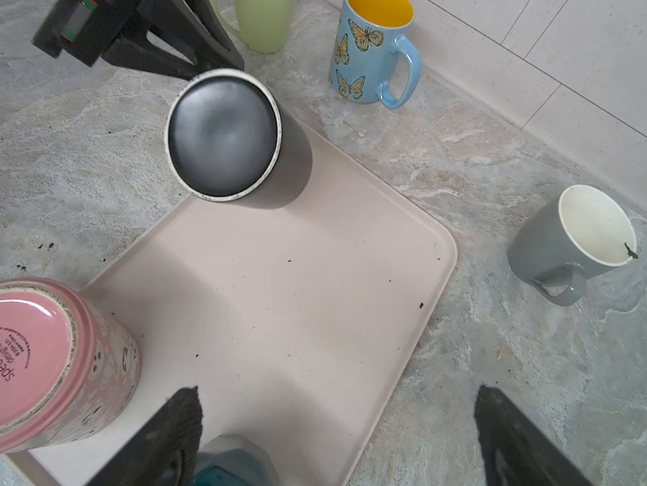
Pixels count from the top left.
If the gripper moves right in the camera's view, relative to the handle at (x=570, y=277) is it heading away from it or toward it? Toward it.
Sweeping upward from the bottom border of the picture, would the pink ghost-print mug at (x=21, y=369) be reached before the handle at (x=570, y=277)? Yes.
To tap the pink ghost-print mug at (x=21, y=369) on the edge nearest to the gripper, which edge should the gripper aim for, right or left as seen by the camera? Right.
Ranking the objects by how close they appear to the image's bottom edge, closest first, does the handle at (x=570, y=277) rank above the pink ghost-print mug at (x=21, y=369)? No.
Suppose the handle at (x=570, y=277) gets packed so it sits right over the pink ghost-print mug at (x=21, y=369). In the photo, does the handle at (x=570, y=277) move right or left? Left.
